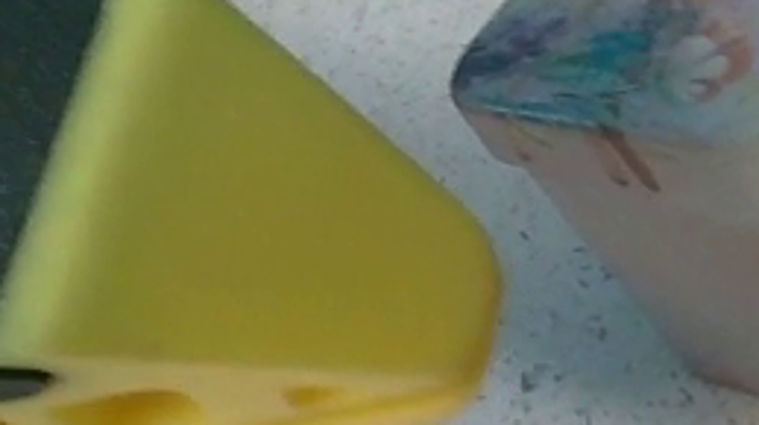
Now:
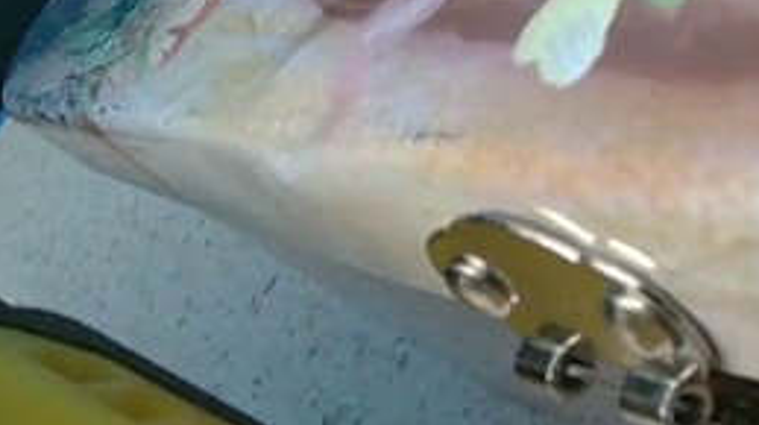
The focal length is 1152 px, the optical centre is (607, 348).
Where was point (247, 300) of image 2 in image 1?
hidden
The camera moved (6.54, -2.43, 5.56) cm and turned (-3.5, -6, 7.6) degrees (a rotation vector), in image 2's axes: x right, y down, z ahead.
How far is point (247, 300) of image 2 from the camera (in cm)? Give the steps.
Same point in image 1: hidden, so can't triangulate
Estimated depth ≈ 28.2 cm
